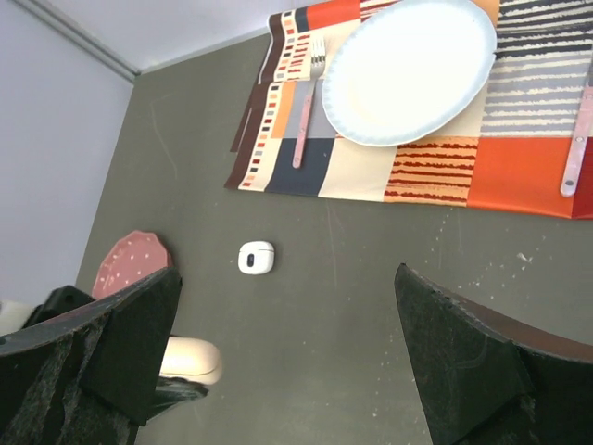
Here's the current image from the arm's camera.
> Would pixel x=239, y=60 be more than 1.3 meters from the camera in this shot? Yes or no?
No
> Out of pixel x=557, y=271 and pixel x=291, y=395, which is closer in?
Pixel x=557, y=271
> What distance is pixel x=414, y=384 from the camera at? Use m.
0.369 meters
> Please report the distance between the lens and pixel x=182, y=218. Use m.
0.623 meters
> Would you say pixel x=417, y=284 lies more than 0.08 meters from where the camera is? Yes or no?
Yes
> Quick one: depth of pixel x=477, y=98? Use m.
0.417 meters
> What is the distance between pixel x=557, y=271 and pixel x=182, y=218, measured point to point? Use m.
0.529 meters
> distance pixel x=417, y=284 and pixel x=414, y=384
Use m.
0.293 meters
